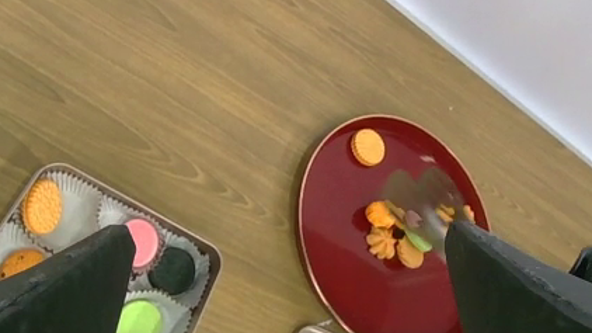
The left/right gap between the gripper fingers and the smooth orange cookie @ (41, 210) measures 21.3 cm to the left.
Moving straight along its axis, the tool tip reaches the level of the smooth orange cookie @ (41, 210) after 19.1 cm.
